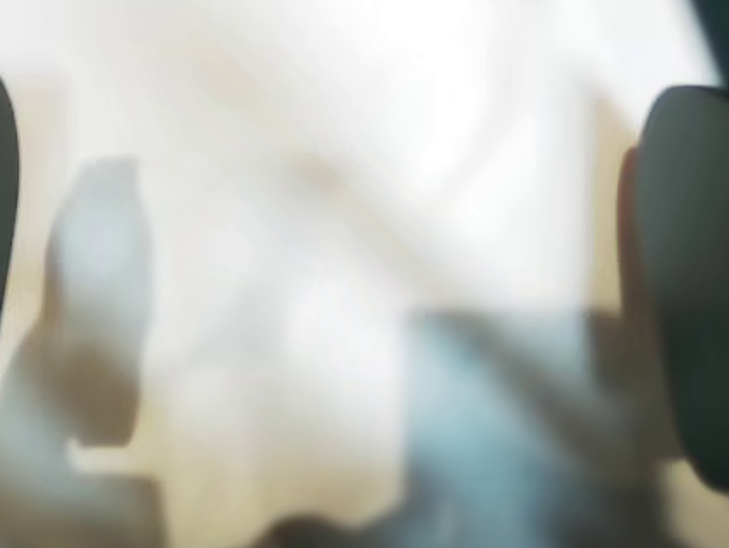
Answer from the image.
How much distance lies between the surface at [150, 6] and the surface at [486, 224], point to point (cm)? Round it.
7 cm.
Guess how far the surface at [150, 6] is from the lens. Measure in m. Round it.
0.16 m.
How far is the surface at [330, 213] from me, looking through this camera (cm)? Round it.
16 cm.
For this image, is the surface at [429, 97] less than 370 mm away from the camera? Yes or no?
Yes.
